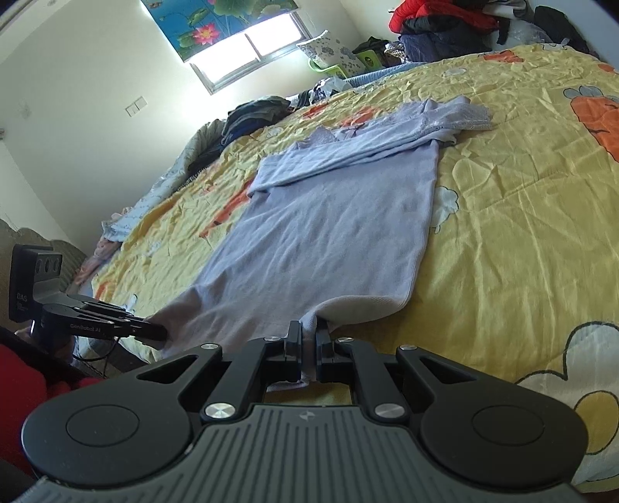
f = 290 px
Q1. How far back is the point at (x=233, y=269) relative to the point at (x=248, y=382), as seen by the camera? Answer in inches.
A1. About 10.0 inches further away.

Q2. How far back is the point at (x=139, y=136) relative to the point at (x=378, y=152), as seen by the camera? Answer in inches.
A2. About 63.4 inches further away.

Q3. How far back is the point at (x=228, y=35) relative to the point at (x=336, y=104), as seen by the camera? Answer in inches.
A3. About 45.2 inches further away.

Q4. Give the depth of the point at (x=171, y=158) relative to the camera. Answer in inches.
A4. It's about 84.8 inches away.

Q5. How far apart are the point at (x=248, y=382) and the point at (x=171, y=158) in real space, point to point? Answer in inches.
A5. Estimated: 99.4 inches.

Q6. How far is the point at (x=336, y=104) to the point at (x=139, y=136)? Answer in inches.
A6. Best guess: 78.0 inches.

